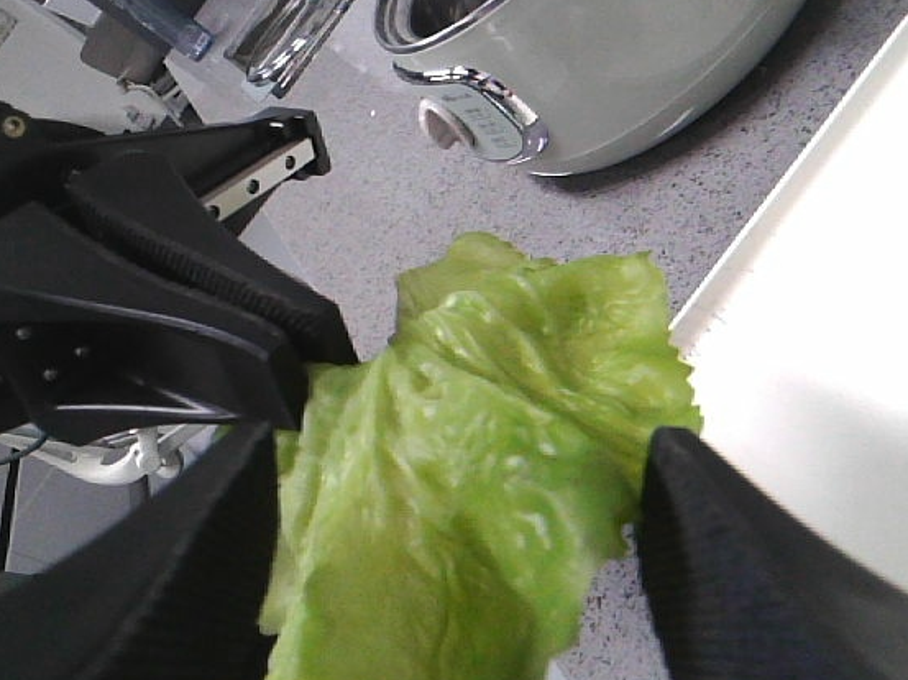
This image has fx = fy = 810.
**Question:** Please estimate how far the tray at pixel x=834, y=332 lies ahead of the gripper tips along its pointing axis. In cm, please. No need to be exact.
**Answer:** around 18 centimetres

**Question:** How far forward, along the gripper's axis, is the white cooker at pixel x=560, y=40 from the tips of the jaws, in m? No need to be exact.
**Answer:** around 0.29 metres

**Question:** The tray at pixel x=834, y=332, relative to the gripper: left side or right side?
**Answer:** right

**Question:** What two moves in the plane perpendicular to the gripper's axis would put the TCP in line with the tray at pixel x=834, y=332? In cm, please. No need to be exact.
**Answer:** 15 centimetres to the right, 6 centimetres down

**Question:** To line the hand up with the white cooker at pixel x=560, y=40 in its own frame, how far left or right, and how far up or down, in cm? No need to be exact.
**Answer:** 5 centimetres to the right, 4 centimetres up

